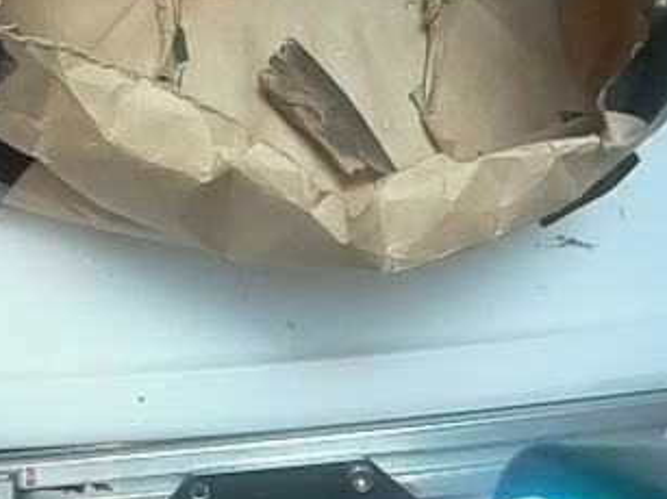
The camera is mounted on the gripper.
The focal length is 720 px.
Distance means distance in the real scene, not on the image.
### I'd like to know the distance between the point at (9,254) and the point at (589,57).
243 millimetres

### The point at (259,419) is how far from the camera?
282 millimetres

### Please compute the straight-line distance between the point at (18,389) and the point at (663,348).
262 millimetres

### How far do you reckon the point at (159,280) is from the point at (259,419)?
68 millimetres

### Measure how much further back the point at (663,348) is relative to the point at (18,389).
45 millimetres

### How far does the point at (324,24) lie from the point of view of this shot?
300 millimetres

### Are the camera and the point at (9,254) less than 100 millimetres apart?
Nope

